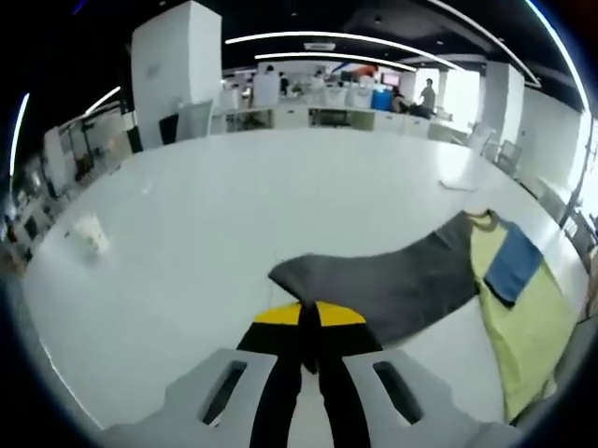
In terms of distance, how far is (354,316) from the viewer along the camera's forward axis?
92mm

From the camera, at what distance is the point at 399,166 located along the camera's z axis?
564 millimetres

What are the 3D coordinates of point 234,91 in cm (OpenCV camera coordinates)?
(-85.3, -150.6, 186.1)

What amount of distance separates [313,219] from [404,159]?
484 mm

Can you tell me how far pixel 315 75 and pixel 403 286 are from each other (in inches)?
249.84

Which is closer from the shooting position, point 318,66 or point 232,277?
point 232,277

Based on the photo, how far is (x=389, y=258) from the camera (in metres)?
0.274

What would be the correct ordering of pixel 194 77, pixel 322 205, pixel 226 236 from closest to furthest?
pixel 226 236
pixel 322 205
pixel 194 77

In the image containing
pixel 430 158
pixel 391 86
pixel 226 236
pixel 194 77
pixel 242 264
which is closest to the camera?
pixel 242 264

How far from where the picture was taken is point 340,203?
1.277 feet

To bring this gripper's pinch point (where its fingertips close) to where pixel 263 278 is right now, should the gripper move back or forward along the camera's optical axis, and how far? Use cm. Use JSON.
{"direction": "forward", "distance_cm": 12.4}

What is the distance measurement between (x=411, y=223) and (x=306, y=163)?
0.338 metres

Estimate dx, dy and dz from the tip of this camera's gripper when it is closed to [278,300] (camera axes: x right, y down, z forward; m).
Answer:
(-0.031, 0.047, 0.099)

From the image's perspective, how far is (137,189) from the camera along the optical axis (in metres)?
0.482

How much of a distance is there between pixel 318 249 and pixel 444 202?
0.352m

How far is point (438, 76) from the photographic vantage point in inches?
183.19

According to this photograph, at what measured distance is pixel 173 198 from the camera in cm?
41.9

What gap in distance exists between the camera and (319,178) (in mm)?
477

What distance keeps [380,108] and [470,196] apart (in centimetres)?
214.5

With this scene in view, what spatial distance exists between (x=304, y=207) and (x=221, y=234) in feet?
0.526

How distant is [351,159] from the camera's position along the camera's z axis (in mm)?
591

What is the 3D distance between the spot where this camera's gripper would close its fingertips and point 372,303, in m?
0.131

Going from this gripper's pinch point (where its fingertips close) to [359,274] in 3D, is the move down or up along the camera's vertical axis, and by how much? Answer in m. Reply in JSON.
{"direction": "down", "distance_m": 0.024}

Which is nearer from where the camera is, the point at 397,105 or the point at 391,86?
the point at 397,105

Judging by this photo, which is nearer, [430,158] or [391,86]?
[430,158]

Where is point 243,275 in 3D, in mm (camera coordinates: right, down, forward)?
(-86, 77, 251)

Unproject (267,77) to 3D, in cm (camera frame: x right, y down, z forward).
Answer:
(-44.7, -162.8, 181.3)
